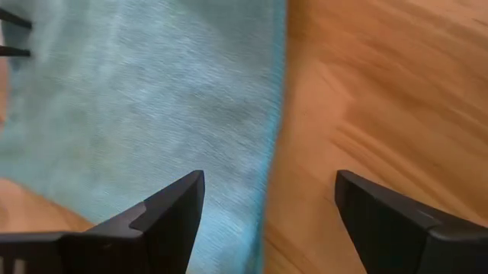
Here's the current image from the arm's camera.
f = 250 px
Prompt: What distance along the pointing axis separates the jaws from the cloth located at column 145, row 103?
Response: I'd say 6.1 cm.

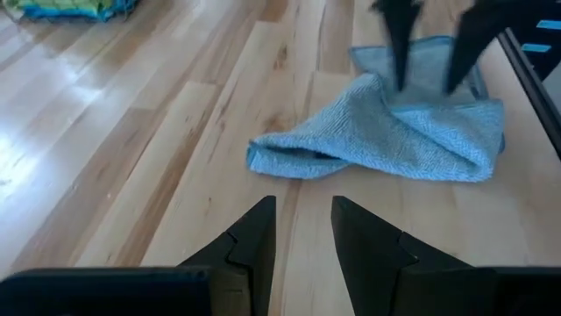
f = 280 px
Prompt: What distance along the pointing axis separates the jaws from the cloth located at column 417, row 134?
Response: I'd say 13.8 cm.

